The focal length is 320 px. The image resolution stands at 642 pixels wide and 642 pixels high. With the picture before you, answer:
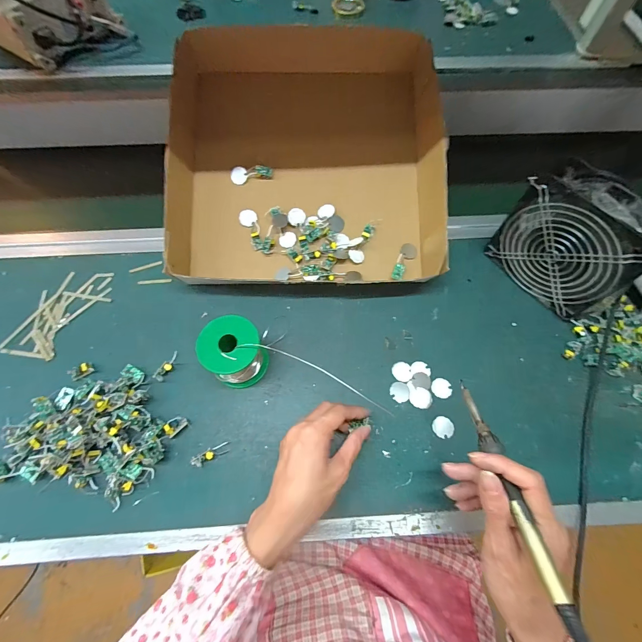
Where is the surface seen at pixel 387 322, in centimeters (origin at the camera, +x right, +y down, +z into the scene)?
(9.1, 0.3, 43.9)

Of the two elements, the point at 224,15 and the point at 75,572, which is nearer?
the point at 224,15

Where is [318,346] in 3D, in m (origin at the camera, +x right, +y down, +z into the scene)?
(-0.003, 0.033, 0.423)

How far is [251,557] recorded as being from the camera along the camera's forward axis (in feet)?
0.854

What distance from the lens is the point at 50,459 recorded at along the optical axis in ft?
1.118

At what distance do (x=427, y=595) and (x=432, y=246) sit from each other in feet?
1.482

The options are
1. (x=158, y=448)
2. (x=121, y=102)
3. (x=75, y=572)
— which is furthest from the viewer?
(x=121, y=102)

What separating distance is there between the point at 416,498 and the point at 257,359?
0.245 m

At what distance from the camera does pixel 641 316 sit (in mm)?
430

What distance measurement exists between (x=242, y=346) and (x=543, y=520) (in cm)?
30.6

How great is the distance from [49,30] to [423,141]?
78.6 cm

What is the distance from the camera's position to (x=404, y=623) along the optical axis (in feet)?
1.149

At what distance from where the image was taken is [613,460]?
0.369 m

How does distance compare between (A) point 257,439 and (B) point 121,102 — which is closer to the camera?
(A) point 257,439

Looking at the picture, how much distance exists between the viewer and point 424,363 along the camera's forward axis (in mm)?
416

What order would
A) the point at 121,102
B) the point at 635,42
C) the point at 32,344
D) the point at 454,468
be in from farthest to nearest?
the point at 121,102 > the point at 635,42 > the point at 32,344 > the point at 454,468

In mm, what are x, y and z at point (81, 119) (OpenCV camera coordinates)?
(-790, -665, 1051)

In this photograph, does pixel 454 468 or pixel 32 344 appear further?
pixel 32 344

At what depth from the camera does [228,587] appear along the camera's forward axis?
24.8 cm

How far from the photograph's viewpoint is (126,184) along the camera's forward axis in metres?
1.206

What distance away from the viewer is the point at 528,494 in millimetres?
247

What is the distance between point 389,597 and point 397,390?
23.8cm

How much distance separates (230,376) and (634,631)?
4.595 feet
